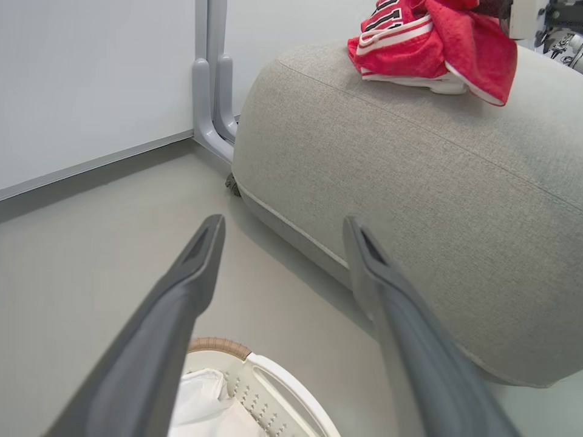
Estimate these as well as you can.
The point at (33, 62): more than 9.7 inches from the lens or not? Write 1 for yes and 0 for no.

1

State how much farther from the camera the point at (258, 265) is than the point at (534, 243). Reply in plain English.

It's 10.7 inches deeper.

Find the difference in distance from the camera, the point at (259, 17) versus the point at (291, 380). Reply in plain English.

16.7 inches more distance.

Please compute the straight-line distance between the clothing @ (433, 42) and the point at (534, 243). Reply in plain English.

It's about 9.1 inches.

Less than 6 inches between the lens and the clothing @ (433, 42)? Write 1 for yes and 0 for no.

0

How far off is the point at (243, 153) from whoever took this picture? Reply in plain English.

Looks like 19.8 inches.

